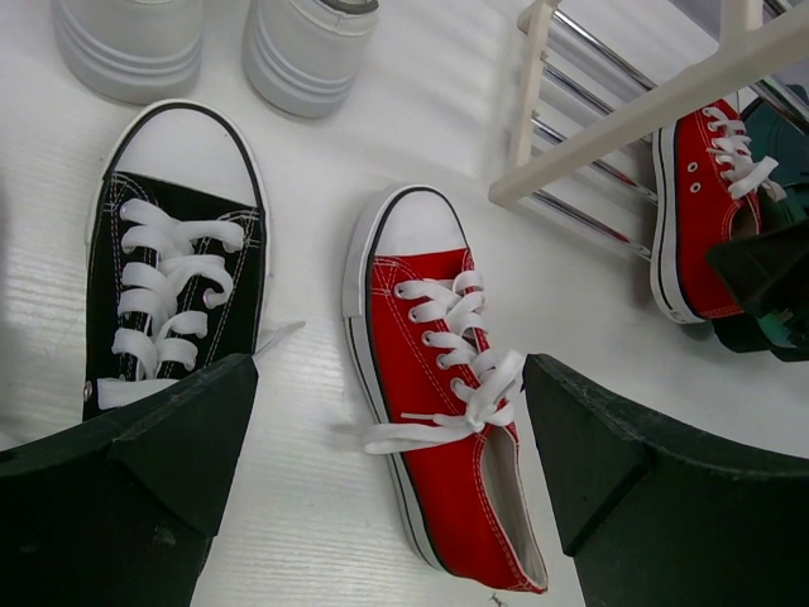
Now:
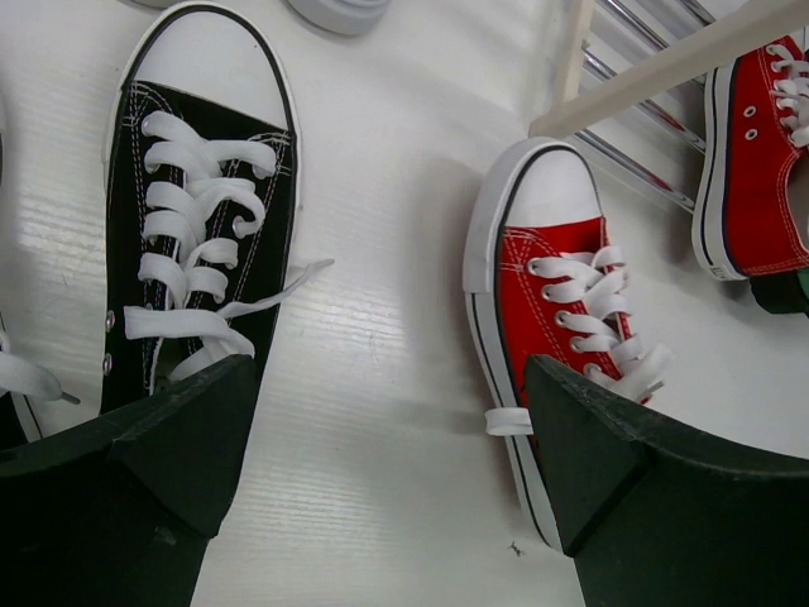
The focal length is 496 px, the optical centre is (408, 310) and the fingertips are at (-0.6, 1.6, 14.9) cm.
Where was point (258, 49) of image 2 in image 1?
[228, 138]
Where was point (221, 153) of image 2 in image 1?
[193, 233]
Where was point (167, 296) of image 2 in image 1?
[138, 368]
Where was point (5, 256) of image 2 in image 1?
out of view
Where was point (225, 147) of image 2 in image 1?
[196, 227]
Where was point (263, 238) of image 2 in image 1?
[233, 307]
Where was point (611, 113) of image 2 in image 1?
[563, 173]
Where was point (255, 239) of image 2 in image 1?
[226, 308]
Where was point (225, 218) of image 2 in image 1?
[196, 291]
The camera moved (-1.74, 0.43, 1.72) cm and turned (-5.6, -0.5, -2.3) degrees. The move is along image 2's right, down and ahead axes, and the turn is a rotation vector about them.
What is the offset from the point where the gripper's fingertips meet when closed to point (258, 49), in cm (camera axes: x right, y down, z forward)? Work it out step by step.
Same point in image 1: (228, 138)
Lens distortion: small
Without the rotation = (228, 138) rotated by (5.6, 0.5, 2.3) degrees = (234, 75)
Disparity in y = 75 − 49 = 26 px
Pixels from centre = 75 − 310 = -235 px
Depth = (focal length × move down − pixels from centre × move ahead) / disparity = (496 × 0.43 − (-235) × 1.72) / 26 = (213.28 − (-404.2)) / 26 = 617.48 / 26 = 23.7 cm
Right of the camera = (x − centre x) × depth / focal length = (258 − 408) × 23.7 / 496 = -7.2 cm
Down from the camera = (y − centre y) × depth / focal length = (49 − 310) × 23.7 / 496 = -12.5 cm
From the fingertips = (right, down, depth) − fingertips = (-7.2, -12.5, 23.7) − (-0.6, 1.6, 14.9) = (-6.6, -14.1, 8.8) cm
Between the fingers? no
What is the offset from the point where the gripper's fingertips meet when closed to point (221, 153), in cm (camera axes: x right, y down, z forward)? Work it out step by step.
Same point in image 1: (193, 233)
Lens distortion: small
Without the rotation = (193, 233) rotated by (5.6, 0.5, 2.3) degrees = (198, 174)
Disparity in x = 198 − 221 = -23 px
Pixels from centre = 198 − 408 = -210 px
Depth = (focal length × move right − pixels from centre × move ahead) / disparity = (496 × (-1.74) − (-210) × 1.72) / (-23) = (-863.04 − (-361.2)) / (-23) = -501.84 / (-23) = 21.8 cm
Right of the camera = (x − centre x) × depth / focal length = (221 − 408) × 21.8 / 496 = -8.2 cm
Down from the camera = (y − centre y) × depth / focal length = (153 − 310) × 21.8 / 496 = -6.9 cm
From the fingertips = (right, down, depth) − fingertips = (-8.2, -6.9, 21.8) − (-0.6, 1.6, 14.9) = (-7.6, -8.5, 6.9) cm
Between the fingers? no
